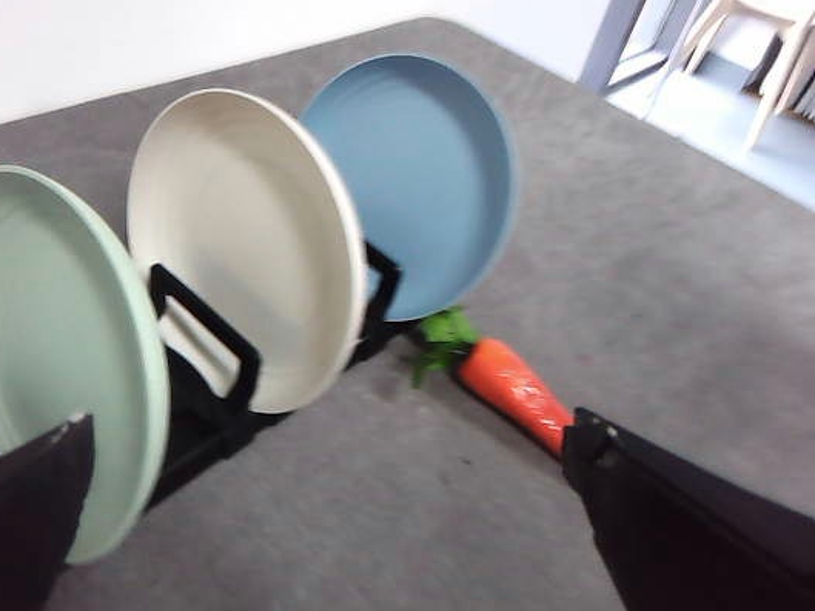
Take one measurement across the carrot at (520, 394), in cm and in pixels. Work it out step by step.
True span ~ 3.6 cm
Opposite edges: (507, 412), (536, 375)
Apparent span = sqrt((536 - 507)**2 + (412 - 375)**2) = 47 px
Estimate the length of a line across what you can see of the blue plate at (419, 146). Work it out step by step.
True span ~ 19.3 cm
Opposite edges: (375, 58), (474, 284)
Apparent span = sqrt((474 - 375)**2 + (284 - 58)**2) = 247 px
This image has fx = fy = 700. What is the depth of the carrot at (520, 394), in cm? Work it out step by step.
Distance = focal length * true span / apparent span = 700 * 3.6 / 47 = 53.6 cm
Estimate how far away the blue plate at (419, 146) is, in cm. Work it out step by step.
Distance = focal length * true span / apparent span = 700 * 19.3 / 247 = 54.7 cm
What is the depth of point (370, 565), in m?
0.418
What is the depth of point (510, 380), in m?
0.504
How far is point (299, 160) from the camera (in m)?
0.386
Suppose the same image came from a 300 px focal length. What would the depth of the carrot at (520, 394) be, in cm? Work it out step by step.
Distance = focal length * true span / apparent span = 300 * 3.6 / 47 = 23.0 cm
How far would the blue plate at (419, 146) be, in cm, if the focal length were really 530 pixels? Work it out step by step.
Distance = focal length * true span / apparent span = 530 * 19.3 / 247 = 41.4 cm
